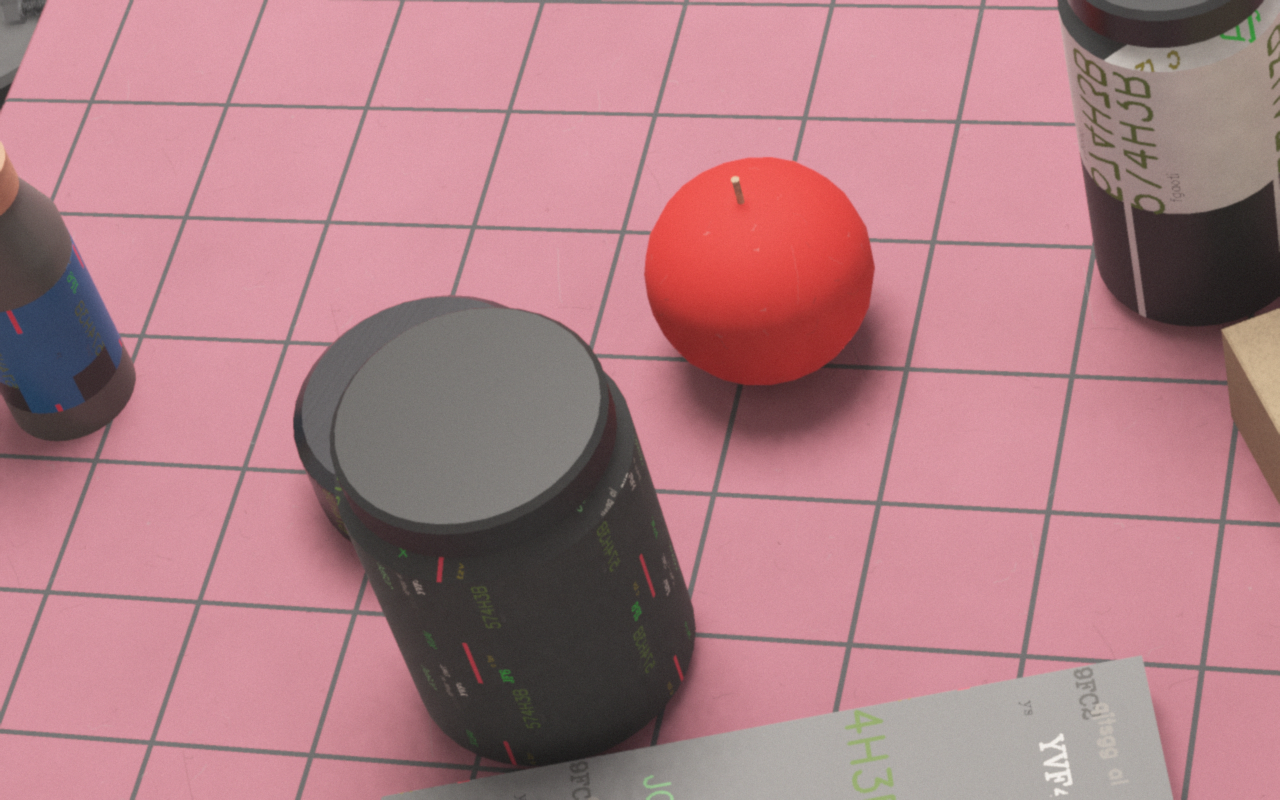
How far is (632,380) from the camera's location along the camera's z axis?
1.132 meters

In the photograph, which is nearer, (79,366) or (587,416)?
(587,416)

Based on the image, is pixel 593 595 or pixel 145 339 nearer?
pixel 593 595

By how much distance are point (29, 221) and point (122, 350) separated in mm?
75

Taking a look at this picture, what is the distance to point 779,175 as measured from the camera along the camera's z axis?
1088 mm

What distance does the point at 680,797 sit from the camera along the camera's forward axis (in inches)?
39.66

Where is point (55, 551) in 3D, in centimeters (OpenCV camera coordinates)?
(-18.6, 4.8, 113.5)

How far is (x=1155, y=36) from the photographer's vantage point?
39.32 inches

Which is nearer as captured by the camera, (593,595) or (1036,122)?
(593,595)

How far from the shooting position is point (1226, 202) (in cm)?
105.0

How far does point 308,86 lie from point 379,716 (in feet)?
0.888

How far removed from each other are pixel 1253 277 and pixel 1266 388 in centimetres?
6.3

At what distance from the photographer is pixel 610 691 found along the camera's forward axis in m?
1.021

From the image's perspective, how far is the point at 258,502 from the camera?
113.1 centimetres

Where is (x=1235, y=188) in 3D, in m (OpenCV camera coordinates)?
(0.175, -0.062, 1.046)

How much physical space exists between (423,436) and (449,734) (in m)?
0.115

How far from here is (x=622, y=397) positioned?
3.274 feet
